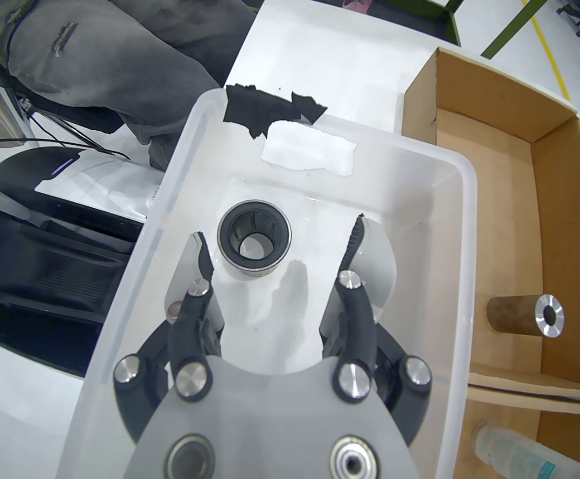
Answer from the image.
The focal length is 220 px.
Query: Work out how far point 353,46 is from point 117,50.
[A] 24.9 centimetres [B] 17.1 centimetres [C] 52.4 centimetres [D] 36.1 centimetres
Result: D
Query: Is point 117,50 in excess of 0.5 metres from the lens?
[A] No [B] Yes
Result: A
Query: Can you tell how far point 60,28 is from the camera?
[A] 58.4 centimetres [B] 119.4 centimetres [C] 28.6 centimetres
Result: C
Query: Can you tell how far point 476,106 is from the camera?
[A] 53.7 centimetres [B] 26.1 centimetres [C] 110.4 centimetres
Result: B
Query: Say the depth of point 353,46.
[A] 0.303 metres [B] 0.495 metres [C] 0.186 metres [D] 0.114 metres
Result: A
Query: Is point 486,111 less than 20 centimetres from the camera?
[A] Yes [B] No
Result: B
